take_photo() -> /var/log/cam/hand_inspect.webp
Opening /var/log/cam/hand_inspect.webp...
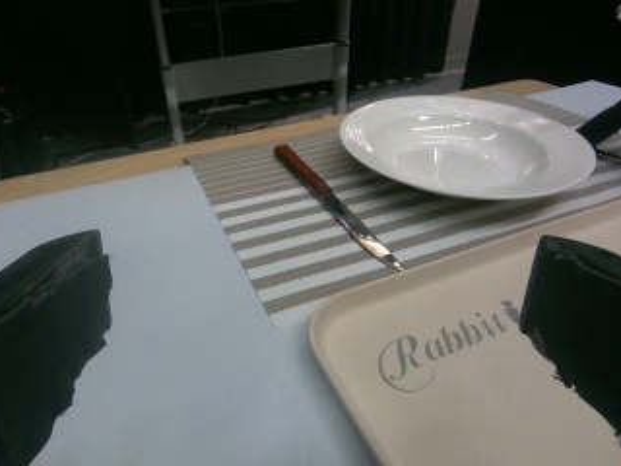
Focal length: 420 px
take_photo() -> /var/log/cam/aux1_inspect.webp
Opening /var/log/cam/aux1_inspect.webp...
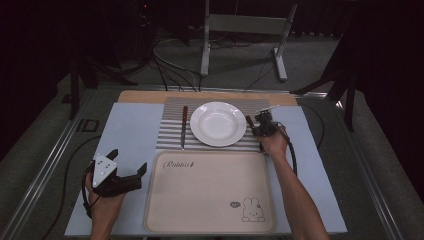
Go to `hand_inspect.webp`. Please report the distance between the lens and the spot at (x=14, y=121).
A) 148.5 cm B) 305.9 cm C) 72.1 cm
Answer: A
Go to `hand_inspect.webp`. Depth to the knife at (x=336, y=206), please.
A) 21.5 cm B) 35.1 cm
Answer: B
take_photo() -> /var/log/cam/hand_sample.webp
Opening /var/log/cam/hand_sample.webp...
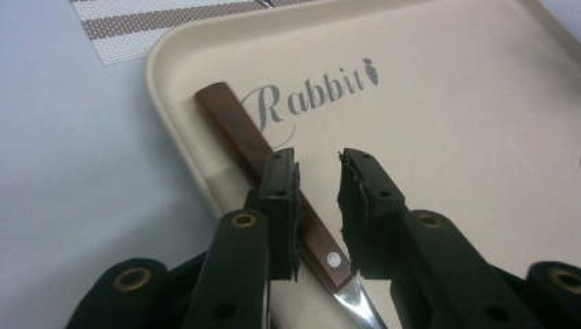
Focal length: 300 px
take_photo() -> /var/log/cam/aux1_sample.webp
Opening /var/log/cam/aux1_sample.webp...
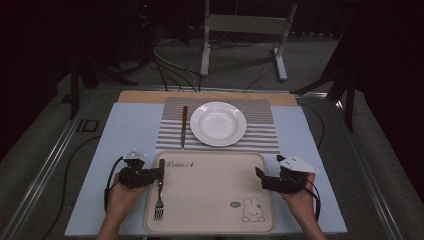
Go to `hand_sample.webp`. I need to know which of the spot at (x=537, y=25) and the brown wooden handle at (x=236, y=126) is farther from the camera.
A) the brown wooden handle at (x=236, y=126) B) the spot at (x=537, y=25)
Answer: B
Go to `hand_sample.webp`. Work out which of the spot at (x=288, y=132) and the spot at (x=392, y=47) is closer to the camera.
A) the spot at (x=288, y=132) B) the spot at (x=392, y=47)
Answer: A
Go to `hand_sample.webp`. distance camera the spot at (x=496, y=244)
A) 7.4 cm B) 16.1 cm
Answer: B
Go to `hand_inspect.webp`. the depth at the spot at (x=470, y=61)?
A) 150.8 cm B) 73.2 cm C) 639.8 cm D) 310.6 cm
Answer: A
